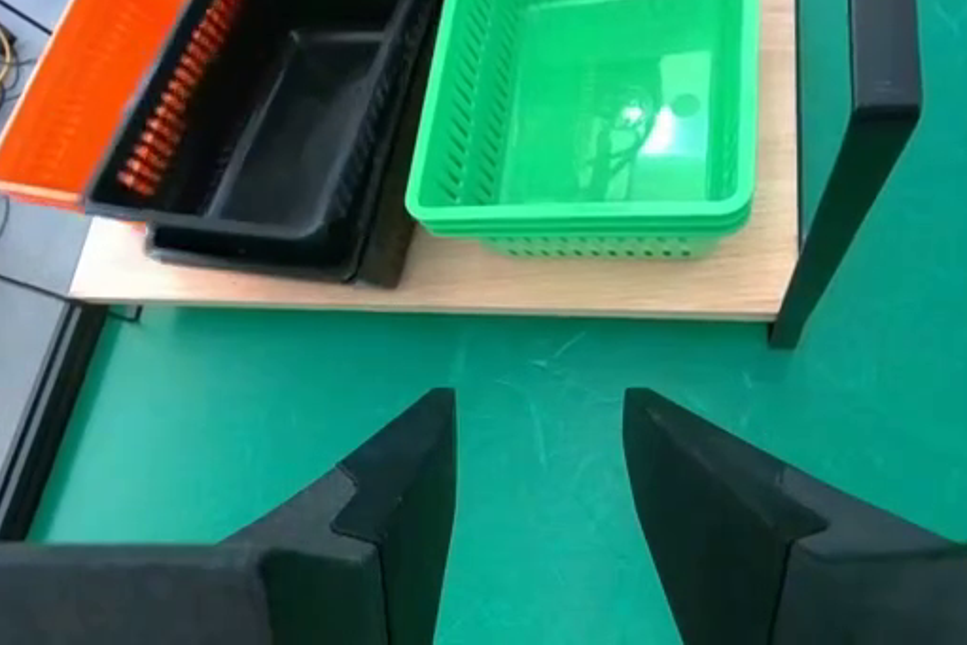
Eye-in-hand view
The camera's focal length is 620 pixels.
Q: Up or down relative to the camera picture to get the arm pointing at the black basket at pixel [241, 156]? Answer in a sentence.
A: The gripper should go up.
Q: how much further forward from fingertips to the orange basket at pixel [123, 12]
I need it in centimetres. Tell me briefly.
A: 29.7 cm along the approach axis.
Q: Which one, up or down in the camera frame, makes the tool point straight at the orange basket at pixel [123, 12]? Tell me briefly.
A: Up, as the camera sees it.
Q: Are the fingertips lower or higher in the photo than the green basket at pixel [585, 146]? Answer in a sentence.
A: In the photo, the fingertips appear lower than the green basket at pixel [585, 146].
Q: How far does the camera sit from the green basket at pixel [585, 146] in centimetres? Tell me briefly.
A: Maybe 27.3 cm.
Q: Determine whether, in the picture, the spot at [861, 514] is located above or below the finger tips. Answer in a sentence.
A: The spot at [861, 514] appears below the finger tips in the picture.
